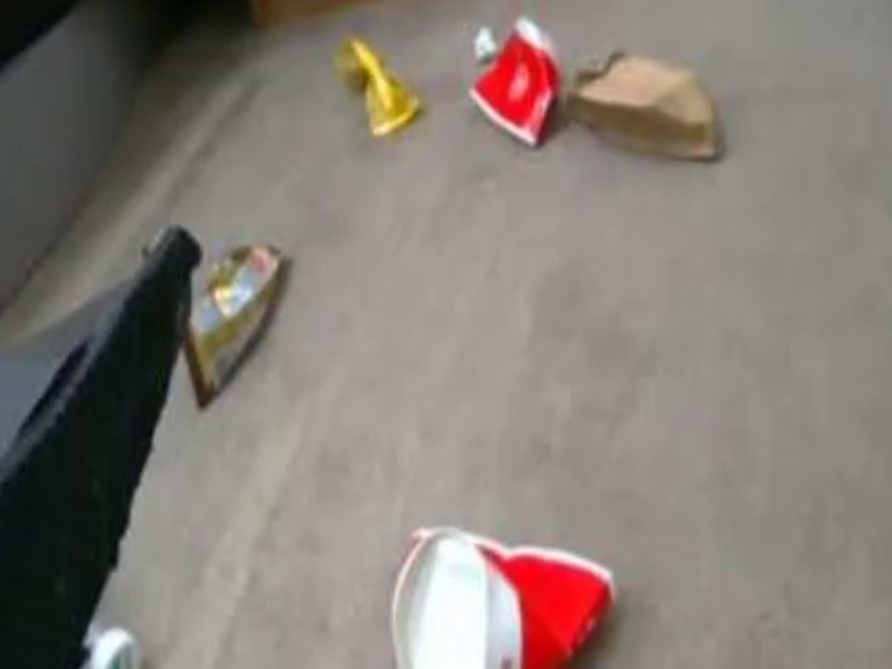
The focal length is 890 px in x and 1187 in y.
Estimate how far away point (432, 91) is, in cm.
124.3
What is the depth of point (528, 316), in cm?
83.4
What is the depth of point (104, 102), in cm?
138.1
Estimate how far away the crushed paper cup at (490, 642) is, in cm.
57.0
